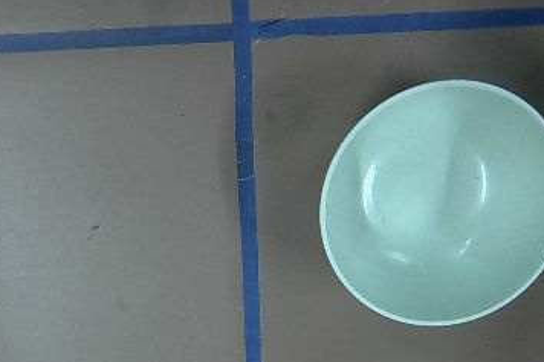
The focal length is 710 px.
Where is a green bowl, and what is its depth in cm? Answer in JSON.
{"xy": [442, 210], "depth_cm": 42.9}
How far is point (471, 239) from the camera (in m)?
0.427
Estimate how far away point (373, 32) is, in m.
0.403
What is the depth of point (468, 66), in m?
0.411
